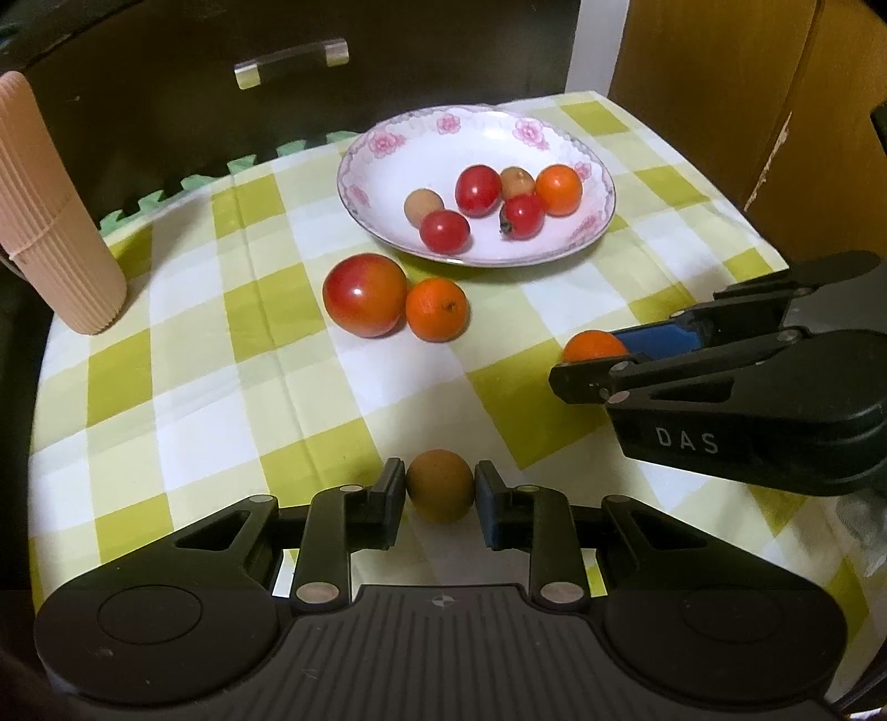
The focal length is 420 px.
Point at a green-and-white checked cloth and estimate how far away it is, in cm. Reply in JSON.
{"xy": [222, 389], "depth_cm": 20.2}
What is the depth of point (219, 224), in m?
0.263
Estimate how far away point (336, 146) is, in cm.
30.9
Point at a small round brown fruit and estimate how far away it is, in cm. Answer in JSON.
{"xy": [440, 485], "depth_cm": 14.4}
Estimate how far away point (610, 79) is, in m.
0.750
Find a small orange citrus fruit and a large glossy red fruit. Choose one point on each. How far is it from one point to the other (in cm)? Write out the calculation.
Small orange citrus fruit: at (437, 308), depth ≈ 20.3 cm
Large glossy red fruit: at (364, 293), depth ≈ 19.5 cm
Offset across the image ≈ 3.6 cm
Depth offset = 20.3 - 19.5 = 0.8 cm
Total distance = √(offset across the image² + depth offset²) = √(3.6² + 0.8²) = 3.7 cm
